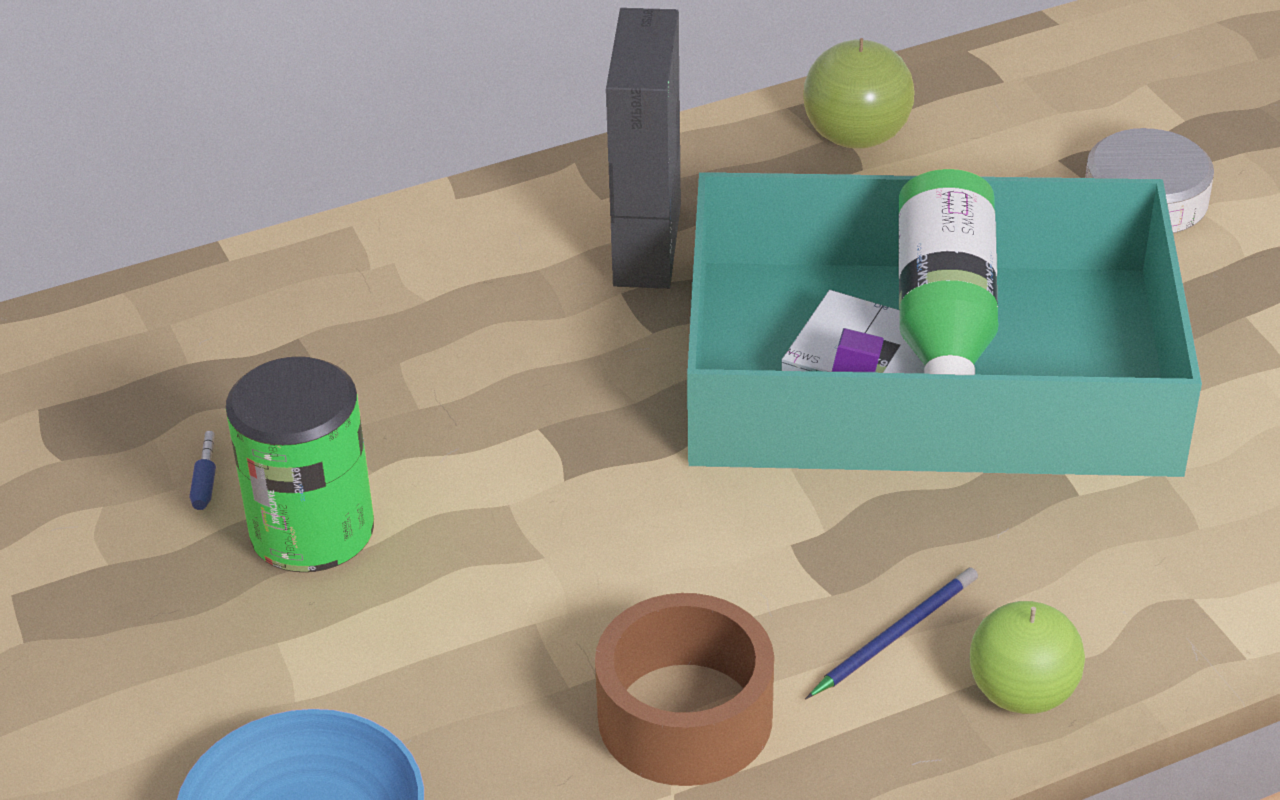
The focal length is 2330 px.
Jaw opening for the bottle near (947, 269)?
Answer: 0.06 metres
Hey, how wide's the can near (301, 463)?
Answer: 0.07 metres
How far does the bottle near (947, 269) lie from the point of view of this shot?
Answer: 1.41 metres
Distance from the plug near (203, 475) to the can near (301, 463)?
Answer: 0.13 metres
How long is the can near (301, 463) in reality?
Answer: 0.13 metres
